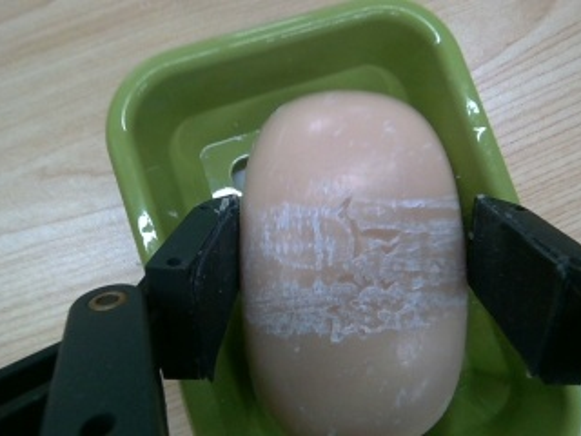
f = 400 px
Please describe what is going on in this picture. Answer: A black gripper has its two jaws on either side of a peach-coloured bar of soap. The soap is over a shiny green dish on a light wood-grain surface. A band of white, cracked marks runs across the middle of the soap.
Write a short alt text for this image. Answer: A black gripper's jaws on either side of a pale peach soap bar over a green dish.
how far away is the green soap dish located at (x=138, y=137) from the camera in this shot
Report lengths in cm. Just the number. Answer: 9.9
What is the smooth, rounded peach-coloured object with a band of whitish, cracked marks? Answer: A bar of soap
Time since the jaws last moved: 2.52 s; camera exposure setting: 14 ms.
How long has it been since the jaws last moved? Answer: It has been 2.52 s since the jaws last moved.
